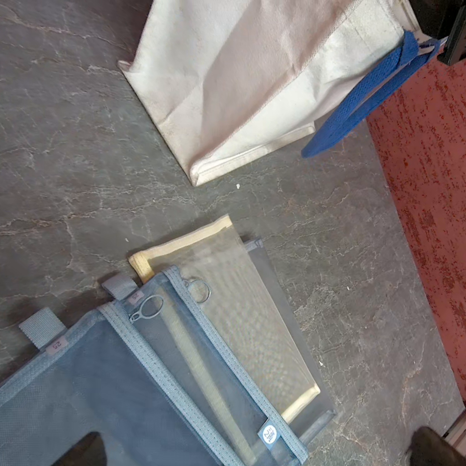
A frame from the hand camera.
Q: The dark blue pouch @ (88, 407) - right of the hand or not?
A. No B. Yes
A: A
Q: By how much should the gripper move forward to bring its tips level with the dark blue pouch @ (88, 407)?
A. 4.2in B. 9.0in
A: A
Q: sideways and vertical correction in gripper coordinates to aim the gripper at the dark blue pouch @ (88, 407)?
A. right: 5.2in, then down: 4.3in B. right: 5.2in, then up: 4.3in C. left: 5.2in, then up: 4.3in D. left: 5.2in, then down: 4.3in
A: D
